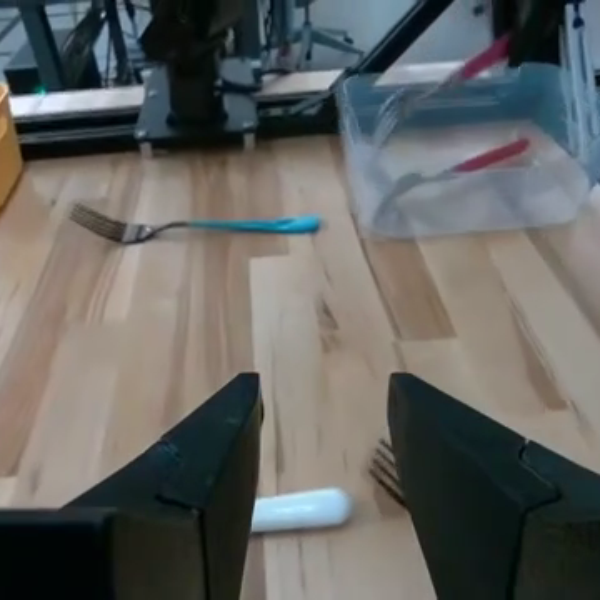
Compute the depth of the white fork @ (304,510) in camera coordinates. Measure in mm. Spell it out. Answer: Two hundred sixty-two millimetres
